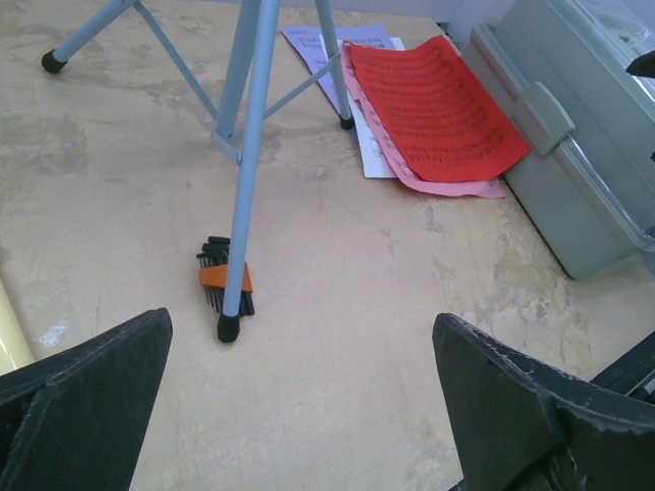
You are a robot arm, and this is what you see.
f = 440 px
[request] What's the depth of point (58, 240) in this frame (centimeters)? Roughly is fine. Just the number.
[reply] 38
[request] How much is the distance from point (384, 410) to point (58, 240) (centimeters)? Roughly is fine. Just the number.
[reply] 33
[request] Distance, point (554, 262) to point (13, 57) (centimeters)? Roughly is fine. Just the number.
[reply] 71
